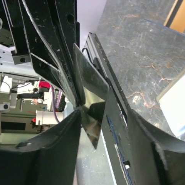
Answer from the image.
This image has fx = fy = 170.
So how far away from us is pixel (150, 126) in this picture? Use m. It's 0.098 m away.
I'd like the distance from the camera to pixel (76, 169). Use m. Roughly 0.689 m from the viewpoint.
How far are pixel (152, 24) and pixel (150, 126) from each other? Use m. Roughly 0.320 m.
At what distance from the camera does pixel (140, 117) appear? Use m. About 0.118 m from the camera.
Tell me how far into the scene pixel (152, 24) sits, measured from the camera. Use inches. It's roughly 13.9 in from the lens.
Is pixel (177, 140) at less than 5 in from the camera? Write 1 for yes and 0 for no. 1
